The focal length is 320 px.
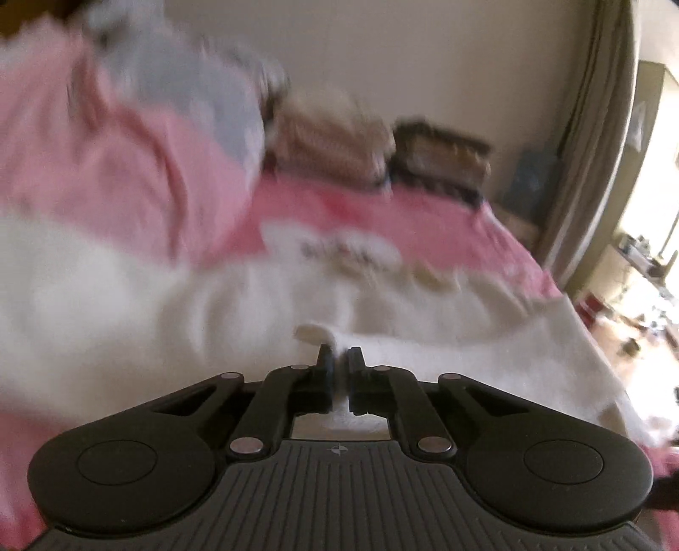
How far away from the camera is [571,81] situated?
1.135 meters

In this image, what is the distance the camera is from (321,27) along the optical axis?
1121 mm

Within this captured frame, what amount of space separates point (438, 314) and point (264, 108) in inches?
20.15

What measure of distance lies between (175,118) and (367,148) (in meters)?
0.377

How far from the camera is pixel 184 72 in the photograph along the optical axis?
1.151ft

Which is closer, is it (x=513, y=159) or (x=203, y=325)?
(x=203, y=325)

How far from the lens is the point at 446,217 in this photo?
657 millimetres

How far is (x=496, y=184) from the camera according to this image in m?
1.510

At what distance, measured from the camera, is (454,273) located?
0.406 m

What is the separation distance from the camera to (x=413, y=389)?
0.084m

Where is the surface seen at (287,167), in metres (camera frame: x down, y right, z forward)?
(-0.222, -0.111, 0.615)

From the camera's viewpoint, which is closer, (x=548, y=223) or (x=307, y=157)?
(x=307, y=157)

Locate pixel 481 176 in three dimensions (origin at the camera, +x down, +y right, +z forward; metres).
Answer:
(-0.253, 0.355, 0.729)

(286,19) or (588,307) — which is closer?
(588,307)

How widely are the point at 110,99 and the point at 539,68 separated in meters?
1.799

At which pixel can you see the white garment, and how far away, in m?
(238, 310), 0.274 m

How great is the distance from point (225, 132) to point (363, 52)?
3.829ft

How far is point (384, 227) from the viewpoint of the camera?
0.537 metres
